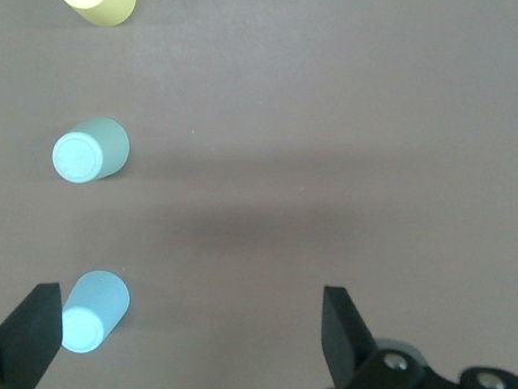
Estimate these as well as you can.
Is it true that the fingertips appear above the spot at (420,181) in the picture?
No.
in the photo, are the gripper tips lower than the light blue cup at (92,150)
Yes.
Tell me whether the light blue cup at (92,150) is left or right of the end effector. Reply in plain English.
I'd say left.
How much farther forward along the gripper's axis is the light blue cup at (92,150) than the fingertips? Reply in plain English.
Approx. 31.9 cm.
